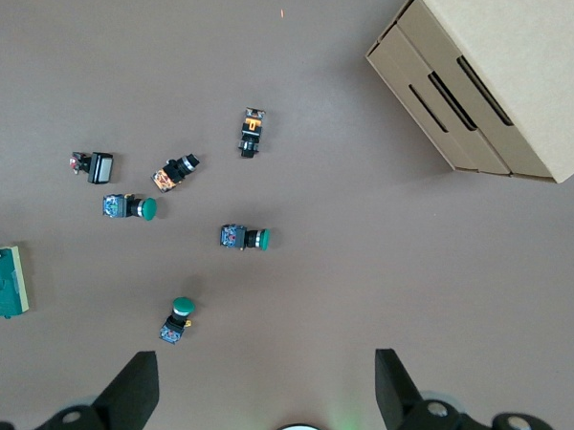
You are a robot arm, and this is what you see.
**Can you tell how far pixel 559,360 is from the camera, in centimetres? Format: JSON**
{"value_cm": 68.2}

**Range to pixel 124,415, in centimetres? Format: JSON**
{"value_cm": 11.9}

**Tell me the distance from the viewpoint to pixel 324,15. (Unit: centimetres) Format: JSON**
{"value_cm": 58.2}

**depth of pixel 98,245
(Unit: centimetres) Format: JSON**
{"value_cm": 65.0}

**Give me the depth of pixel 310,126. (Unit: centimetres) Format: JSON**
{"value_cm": 61.2}

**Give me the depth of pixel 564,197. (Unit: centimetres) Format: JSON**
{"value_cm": 62.8}

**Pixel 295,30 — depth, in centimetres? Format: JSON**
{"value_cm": 58.6}

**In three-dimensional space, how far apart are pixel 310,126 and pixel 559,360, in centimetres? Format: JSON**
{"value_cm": 63.9}

